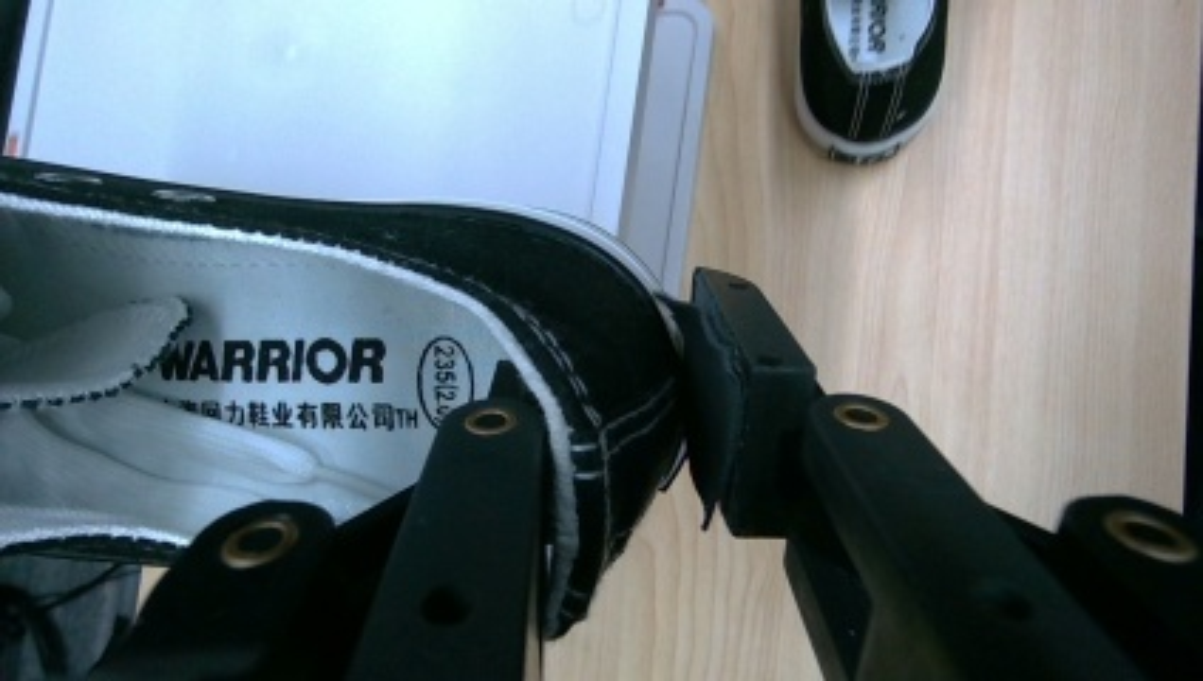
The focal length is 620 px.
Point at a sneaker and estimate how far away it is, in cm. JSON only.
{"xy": [855, 95], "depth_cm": 27.4}
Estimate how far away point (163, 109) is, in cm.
22.3
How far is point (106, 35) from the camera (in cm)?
22.7
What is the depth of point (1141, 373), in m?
0.298
